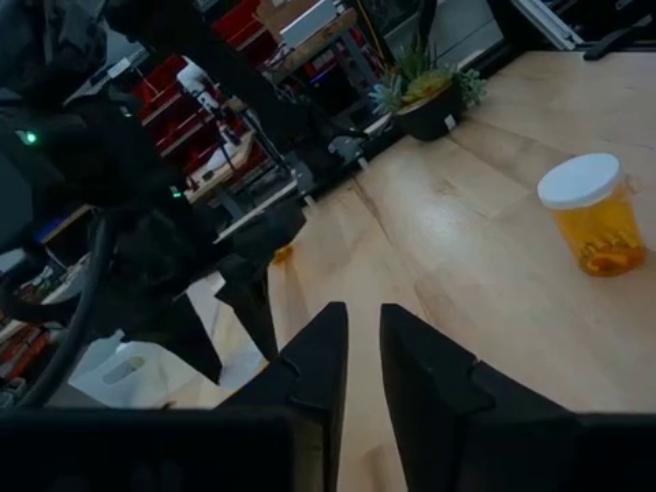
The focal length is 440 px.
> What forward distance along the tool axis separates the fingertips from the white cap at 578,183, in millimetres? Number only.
156
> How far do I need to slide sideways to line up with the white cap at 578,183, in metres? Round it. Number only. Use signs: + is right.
0.13
